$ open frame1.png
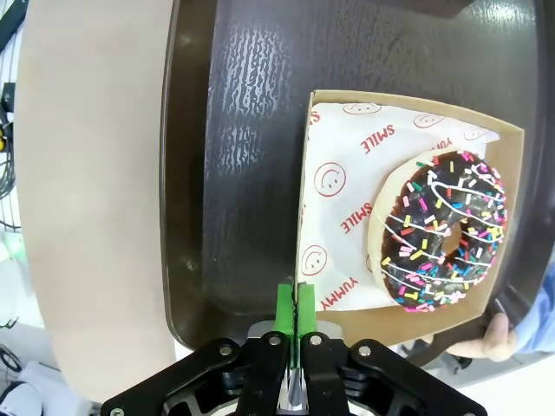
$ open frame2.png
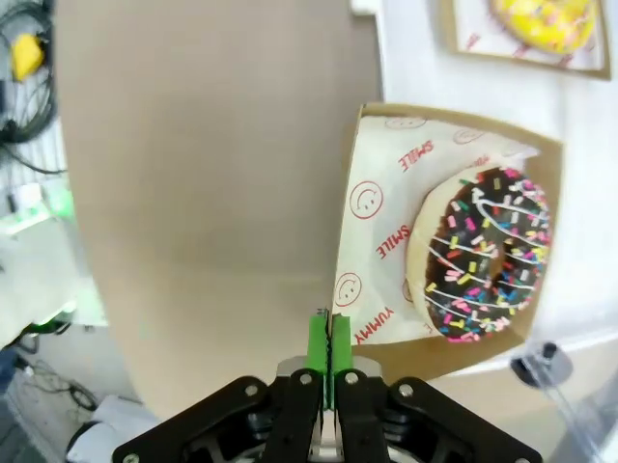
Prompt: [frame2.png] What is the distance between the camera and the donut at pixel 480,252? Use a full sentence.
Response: The camera is separated from the donut at pixel 480,252 by 155mm.

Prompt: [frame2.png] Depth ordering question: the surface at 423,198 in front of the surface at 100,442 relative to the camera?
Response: Yes.

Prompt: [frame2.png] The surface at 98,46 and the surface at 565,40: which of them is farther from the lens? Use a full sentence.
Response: Of the surface at 98,46 and the surface at 565,40, the one sitting further away is the surface at 98,46.

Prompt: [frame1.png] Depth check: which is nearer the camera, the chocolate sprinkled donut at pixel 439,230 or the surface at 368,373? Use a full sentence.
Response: Of the chocolate sprinkled donut at pixel 439,230 and the surface at 368,373, the lower depth value goes to the surface at 368,373.

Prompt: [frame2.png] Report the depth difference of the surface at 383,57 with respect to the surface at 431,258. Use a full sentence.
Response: Along the optical axis, the surface at 383,57 is offset behind the surface at 431,258 by 46mm.

